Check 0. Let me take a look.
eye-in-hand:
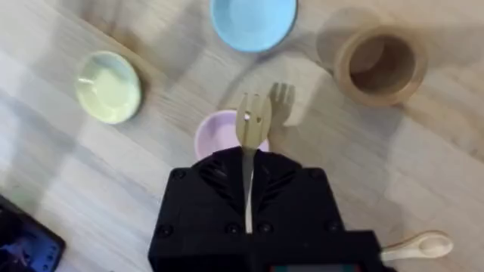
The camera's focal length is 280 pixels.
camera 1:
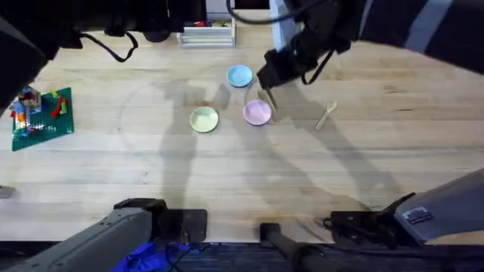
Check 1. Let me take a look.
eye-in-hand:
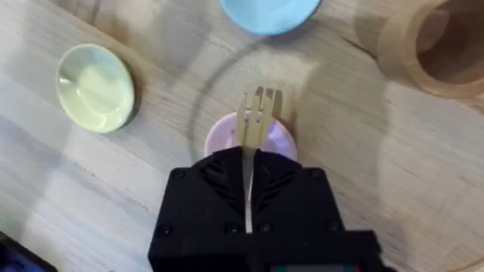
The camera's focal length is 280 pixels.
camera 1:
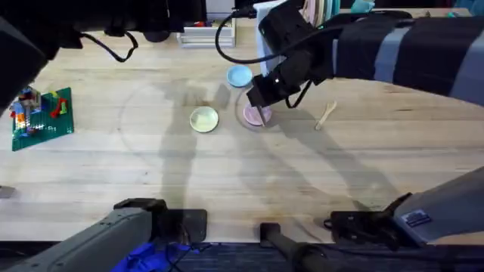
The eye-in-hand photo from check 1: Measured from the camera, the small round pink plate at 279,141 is 22 cm away.
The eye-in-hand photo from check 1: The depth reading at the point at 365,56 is 20 cm.
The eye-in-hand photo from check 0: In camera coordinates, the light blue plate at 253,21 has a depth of 26 cm.
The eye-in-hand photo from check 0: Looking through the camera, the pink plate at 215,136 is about 29 cm away.
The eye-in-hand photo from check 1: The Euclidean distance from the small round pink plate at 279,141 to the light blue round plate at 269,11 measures 10 cm.
